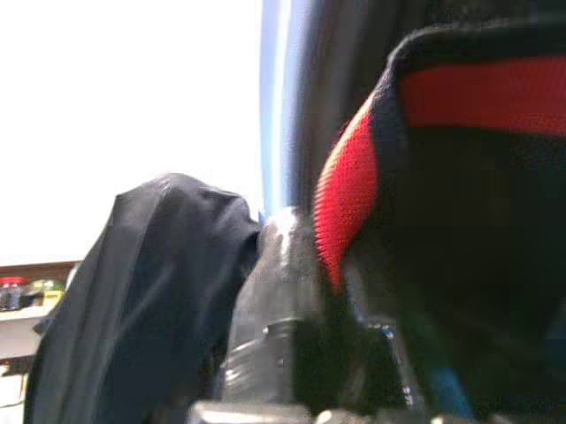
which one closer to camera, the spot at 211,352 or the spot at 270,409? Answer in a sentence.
Depth-wise, of the spot at 211,352 and the spot at 270,409, the nearer is the spot at 270,409.
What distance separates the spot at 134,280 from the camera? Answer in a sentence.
The depth at the spot at 134,280 is 33.7 centimetres.
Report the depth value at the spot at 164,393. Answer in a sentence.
From the lens, the spot at 164,393 is about 29.6 centimetres away.
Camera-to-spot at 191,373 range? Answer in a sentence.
Seen from the camera, the spot at 191,373 lies at a depth of 30.7 centimetres.
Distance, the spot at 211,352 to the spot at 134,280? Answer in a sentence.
The spot at 211,352 and the spot at 134,280 are 10.0 centimetres apart.
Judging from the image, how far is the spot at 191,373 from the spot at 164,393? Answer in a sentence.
Taking depth into account, the spot at 191,373 and the spot at 164,393 are 2.6 centimetres apart.
